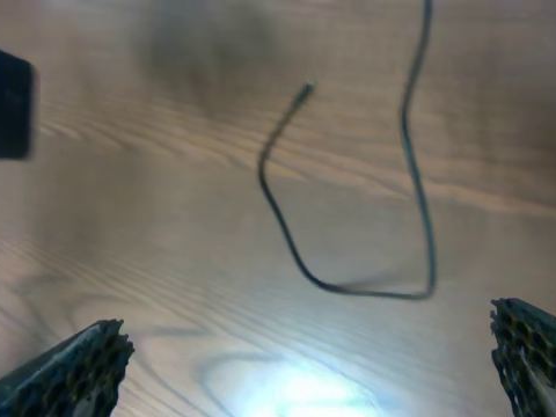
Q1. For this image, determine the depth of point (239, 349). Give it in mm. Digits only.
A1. 385

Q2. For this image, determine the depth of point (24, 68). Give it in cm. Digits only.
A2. 28.3

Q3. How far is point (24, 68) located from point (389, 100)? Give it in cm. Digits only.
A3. 31.8

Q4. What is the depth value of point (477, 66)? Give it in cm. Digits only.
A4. 35.6

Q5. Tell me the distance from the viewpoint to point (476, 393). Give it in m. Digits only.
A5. 0.299

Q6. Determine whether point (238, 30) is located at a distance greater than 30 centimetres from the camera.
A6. Yes.

